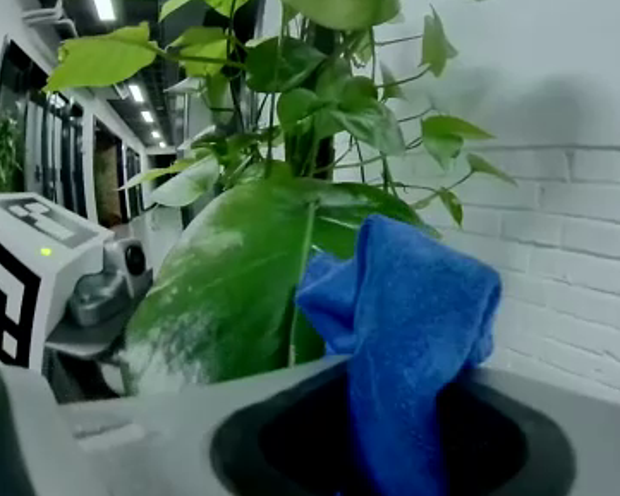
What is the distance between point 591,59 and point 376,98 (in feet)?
1.254

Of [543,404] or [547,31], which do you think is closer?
[543,404]

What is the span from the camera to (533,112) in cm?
31.3

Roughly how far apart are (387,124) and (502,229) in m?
0.381

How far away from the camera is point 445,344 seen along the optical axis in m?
0.073

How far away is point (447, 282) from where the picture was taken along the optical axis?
3.19 inches

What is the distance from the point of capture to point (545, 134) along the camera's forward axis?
0.304m

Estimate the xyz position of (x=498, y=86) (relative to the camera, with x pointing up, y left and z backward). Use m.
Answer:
(0.325, -0.348, -0.358)

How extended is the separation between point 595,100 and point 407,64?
471 millimetres

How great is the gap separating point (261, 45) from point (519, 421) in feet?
1.444

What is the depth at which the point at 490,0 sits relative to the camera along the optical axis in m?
0.312

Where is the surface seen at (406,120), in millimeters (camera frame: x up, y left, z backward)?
(337, -236, -599)

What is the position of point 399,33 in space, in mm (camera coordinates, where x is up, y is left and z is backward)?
(598, -204, -556)

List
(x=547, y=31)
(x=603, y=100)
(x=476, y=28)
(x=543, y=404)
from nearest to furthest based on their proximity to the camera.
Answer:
(x=543, y=404), (x=603, y=100), (x=547, y=31), (x=476, y=28)

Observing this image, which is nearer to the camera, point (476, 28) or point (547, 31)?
point (547, 31)

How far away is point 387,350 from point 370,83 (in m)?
0.388

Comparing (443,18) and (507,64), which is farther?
(443,18)

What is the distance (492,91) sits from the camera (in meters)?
0.374

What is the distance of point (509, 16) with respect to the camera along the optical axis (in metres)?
0.291

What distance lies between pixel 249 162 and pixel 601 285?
23.61 inches

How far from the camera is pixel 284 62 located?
307mm

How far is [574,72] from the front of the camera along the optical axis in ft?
0.737

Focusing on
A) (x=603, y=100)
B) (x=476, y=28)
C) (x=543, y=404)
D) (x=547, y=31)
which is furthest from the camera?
(x=476, y=28)
